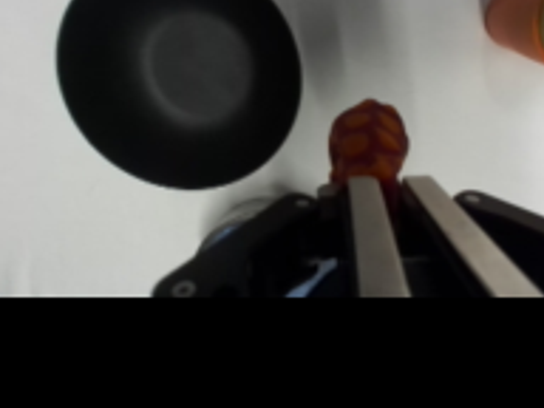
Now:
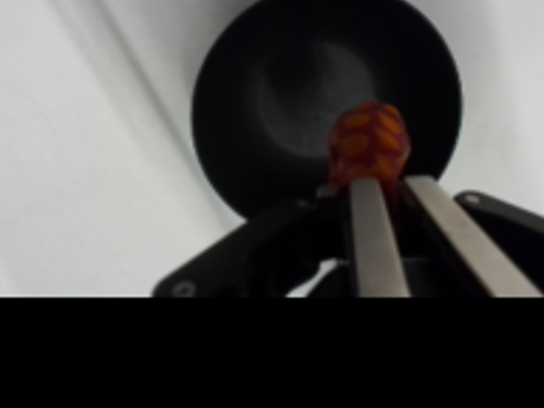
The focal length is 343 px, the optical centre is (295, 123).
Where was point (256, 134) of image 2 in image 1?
[140, 83]
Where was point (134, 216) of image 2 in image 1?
[23, 135]
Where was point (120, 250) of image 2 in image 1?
[5, 163]
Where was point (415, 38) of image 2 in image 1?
[273, 22]
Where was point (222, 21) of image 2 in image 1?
out of view
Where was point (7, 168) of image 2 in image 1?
out of view
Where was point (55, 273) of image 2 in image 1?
out of view
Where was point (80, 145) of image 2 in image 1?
out of view
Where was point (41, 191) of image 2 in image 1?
out of view
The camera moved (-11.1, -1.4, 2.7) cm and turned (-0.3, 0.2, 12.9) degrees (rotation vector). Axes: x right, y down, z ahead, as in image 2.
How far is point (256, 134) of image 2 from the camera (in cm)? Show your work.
In image 1: (140, 83)
Lens distortion: small
With the camera's turn undone = (140, 83) rotated by (0.3, -0.2, -12.9) degrees = (133, 117)
Parallax in x = 133 - 256 = -123 px
Pixels from centre = 133 - 295 = -162 px
Depth = (focal length · move right - pixels from centre · move ahead) / parallax = (343 · (-11.1) - (-162) · 2.7) / (-123) = (-3807.3 - (-437.4)) / (-123) = -3369.9 / (-123) = 27.4 cm
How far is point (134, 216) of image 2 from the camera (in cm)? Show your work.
In image 1: (23, 135)
Lens distortion: small
With the camera's turn undone = (23, 135) rotated by (0.3, -0.2, -12.9) degrees = (31, 194)
Parallax in x = 31 - 134 = -103 px
Pixels from centre = 31 - 295 = -264 px
Depth = (focal length · move right - pixels from centre · move ahead) / parallax = (343 · (-11.1) - (-264) · 2.7) / (-103) = (-3807.3 - (-712.8)) / (-103) = -3094.5 / (-103) = 30.0 cm
